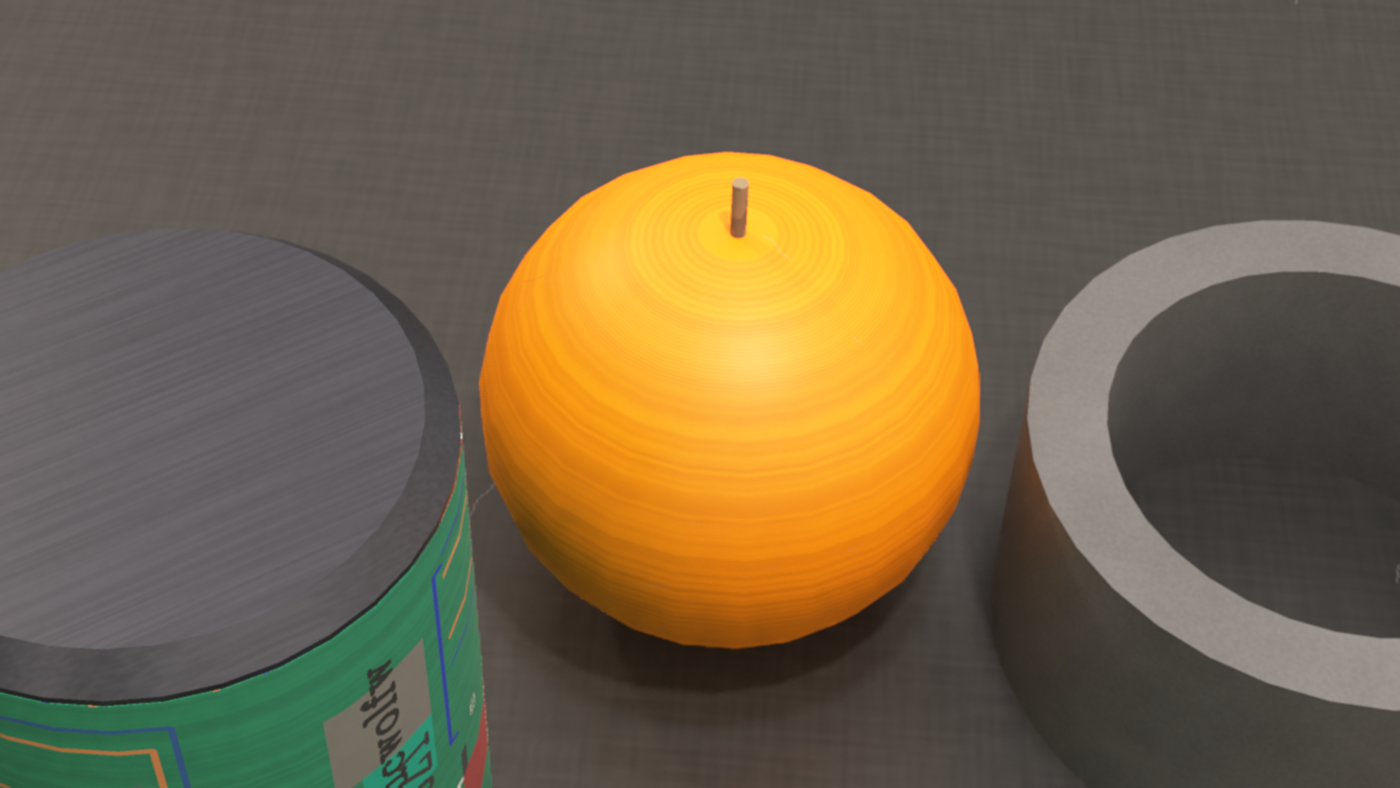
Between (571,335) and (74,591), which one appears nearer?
(74,591)

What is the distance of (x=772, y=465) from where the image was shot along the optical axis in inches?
12.74

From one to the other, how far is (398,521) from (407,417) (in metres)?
0.015

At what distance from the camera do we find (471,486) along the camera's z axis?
15.65 inches

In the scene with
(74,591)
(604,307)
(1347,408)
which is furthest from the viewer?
(1347,408)

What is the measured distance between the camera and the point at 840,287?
33.1cm

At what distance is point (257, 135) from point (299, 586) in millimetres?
233

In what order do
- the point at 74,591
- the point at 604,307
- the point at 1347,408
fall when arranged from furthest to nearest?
the point at 1347,408, the point at 604,307, the point at 74,591

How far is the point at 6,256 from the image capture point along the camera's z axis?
434mm

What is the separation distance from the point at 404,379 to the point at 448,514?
0.059 ft

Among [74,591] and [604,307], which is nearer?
[74,591]

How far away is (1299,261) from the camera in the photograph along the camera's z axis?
1.223 ft

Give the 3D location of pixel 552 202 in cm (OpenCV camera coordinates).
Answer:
(-3.0, -3.9, 44.8)

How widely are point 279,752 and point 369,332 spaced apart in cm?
5.2

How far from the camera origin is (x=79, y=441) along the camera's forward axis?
0.847 feet

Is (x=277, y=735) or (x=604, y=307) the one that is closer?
(x=277, y=735)

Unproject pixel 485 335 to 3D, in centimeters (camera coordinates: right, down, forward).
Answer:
(-4.1, -1.1, 42.3)

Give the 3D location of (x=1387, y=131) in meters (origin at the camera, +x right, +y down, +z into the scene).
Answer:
(0.146, -0.056, 0.469)

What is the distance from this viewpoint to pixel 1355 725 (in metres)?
0.316

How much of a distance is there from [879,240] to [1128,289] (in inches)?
2.00

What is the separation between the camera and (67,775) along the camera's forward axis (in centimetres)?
25.0

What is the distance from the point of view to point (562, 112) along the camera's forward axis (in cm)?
46.7

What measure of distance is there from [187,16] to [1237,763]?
0.284 meters
